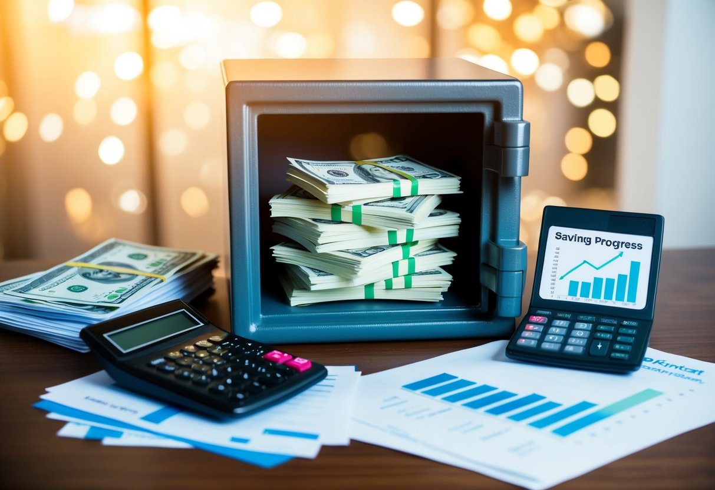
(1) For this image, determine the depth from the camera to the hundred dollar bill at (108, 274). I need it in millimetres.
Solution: 909 millimetres
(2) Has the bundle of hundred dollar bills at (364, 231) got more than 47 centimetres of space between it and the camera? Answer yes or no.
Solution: yes
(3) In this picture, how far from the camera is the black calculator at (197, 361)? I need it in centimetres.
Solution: 73.0 centimetres
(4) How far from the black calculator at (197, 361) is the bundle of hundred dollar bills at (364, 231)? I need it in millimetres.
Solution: 180 millimetres
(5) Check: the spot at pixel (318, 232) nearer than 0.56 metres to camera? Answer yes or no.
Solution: no
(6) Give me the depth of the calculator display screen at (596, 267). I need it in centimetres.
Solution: 81.6 centimetres
